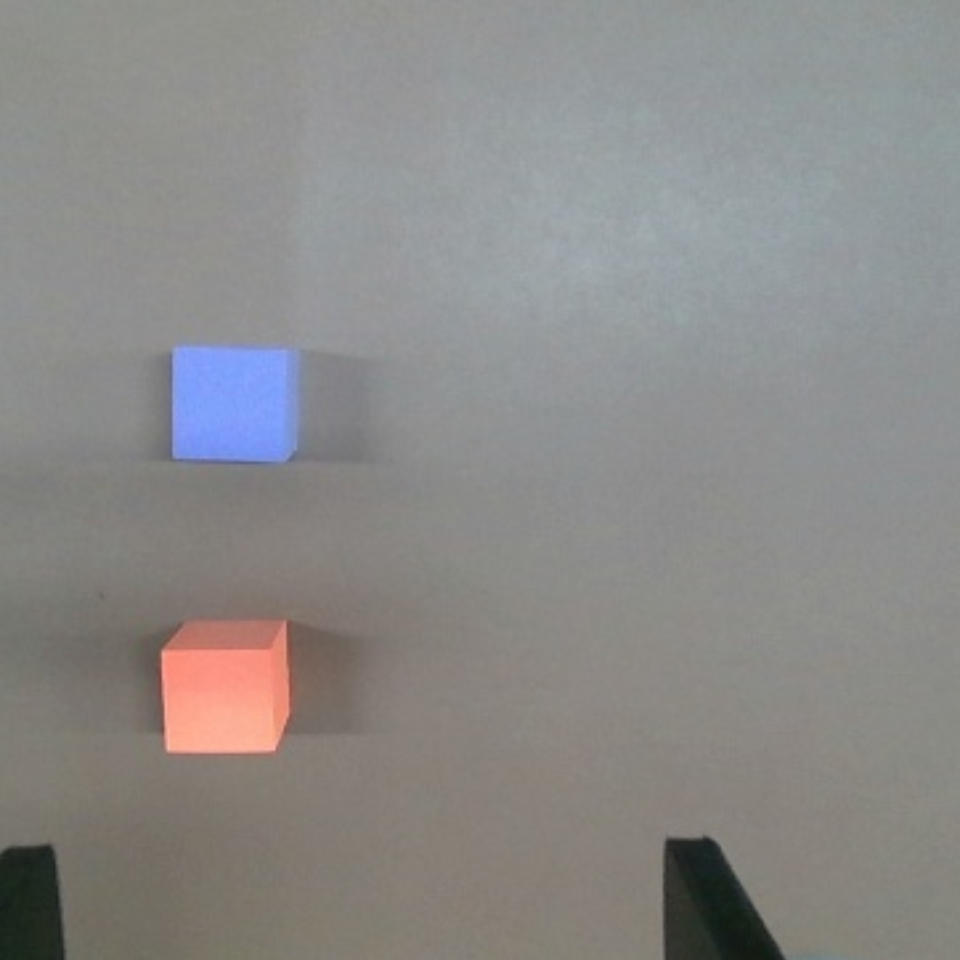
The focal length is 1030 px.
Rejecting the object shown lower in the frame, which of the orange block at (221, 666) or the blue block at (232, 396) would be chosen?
The blue block.

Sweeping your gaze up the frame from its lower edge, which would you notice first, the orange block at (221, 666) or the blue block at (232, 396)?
The orange block.

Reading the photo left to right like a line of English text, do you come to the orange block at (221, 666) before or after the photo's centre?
Before.

